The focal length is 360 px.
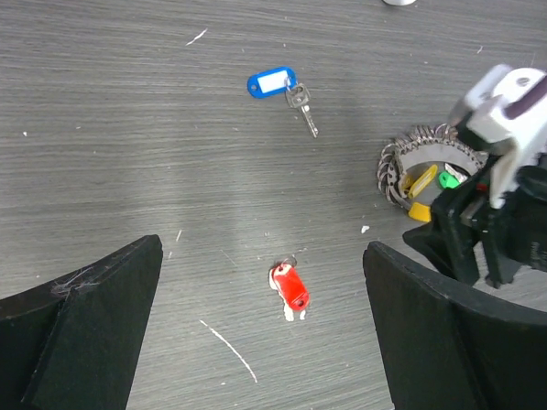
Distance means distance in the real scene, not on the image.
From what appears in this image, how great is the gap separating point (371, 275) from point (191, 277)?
19.8cm

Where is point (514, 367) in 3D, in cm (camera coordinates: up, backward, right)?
(-2.7, -6.1, 4.1)

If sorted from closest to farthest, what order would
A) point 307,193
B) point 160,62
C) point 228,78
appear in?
1. point 160,62
2. point 228,78
3. point 307,193

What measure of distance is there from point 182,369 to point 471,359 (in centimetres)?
27.5

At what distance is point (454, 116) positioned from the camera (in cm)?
21.4

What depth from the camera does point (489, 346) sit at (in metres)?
0.067

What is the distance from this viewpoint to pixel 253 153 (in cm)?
32.7

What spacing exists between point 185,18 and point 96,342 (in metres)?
0.295

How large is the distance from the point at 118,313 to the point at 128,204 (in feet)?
0.644

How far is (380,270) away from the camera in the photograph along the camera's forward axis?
129 millimetres

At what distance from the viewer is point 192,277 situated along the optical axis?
11.95 inches

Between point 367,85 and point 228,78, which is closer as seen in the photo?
point 228,78

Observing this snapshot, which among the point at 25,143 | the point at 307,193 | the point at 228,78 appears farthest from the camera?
the point at 307,193

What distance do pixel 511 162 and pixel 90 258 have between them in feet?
0.990

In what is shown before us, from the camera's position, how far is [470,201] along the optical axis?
0.241 meters

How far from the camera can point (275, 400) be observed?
0.325 metres

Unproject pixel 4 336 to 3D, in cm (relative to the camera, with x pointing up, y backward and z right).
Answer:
(-2.3, -6.1, -4.7)

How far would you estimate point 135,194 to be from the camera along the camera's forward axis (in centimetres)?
29.0

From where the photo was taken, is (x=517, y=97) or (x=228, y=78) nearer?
(x=517, y=97)

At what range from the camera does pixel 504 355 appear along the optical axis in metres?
0.063

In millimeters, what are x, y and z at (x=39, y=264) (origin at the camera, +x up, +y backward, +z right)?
(-44, -264, -175)

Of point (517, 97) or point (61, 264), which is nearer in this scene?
point (517, 97)

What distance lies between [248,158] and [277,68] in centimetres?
9.2
